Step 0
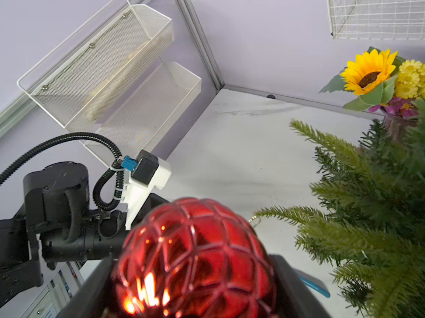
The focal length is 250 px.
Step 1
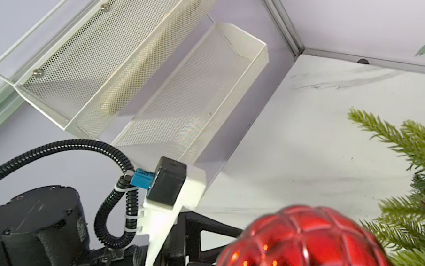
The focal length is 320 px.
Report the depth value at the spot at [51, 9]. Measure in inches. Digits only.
22.2
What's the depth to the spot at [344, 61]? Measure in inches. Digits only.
28.5
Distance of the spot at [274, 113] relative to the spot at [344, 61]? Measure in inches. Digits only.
8.4
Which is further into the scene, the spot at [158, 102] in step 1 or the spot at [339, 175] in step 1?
spot at [158, 102] in step 1
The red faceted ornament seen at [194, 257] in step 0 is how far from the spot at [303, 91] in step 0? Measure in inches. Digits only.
28.7
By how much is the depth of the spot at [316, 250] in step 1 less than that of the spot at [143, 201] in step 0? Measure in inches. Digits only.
9.7
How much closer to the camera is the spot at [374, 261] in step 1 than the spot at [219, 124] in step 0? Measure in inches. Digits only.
29.1
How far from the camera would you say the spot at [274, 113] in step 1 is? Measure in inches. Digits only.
31.0
